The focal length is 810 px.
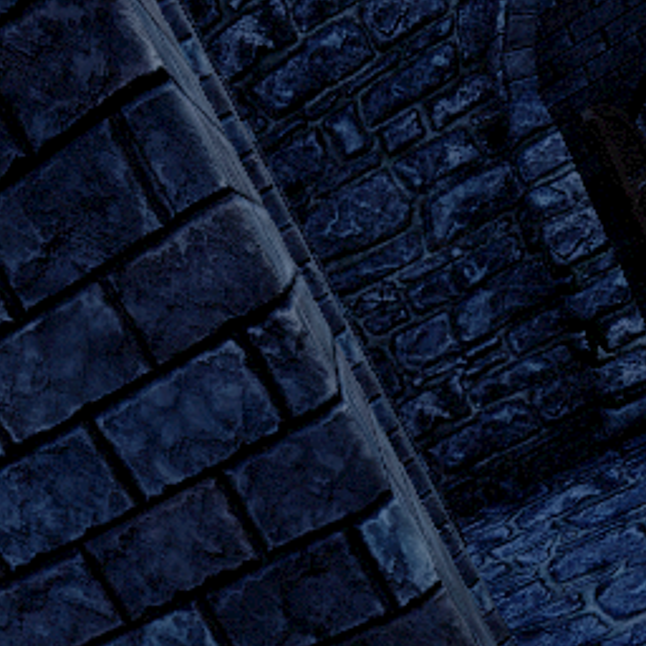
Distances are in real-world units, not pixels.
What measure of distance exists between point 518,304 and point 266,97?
276cm

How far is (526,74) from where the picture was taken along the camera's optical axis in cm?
733

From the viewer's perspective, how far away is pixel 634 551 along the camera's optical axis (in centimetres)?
572

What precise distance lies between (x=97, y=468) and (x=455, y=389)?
21.2 feet

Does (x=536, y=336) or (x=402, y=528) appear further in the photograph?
(x=536, y=336)

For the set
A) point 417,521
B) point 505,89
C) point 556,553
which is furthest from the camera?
point 505,89

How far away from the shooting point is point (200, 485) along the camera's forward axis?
1342 millimetres

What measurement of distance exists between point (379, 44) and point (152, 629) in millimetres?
6596

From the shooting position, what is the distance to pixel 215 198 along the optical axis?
1.32 m

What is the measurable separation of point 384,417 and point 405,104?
12.8 feet

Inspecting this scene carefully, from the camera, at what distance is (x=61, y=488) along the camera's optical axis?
52.8 inches

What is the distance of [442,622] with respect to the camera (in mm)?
1384

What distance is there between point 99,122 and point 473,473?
22.4ft

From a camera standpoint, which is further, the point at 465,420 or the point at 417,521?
the point at 465,420

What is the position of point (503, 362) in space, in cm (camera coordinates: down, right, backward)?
(41, 154, -758)

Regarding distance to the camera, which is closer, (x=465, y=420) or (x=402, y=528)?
(x=402, y=528)

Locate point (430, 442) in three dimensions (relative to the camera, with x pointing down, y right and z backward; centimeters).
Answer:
(114, 96, -764)

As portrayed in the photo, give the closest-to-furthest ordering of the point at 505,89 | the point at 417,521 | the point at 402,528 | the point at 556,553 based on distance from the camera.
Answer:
the point at 402,528 → the point at 417,521 → the point at 556,553 → the point at 505,89

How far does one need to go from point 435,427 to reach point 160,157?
6.57 meters

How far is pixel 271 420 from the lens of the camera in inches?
52.5

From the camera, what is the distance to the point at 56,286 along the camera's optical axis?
1311mm

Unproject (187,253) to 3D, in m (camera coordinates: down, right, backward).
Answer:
(-0.10, -0.22, -1.31)

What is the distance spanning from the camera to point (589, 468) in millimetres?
7455
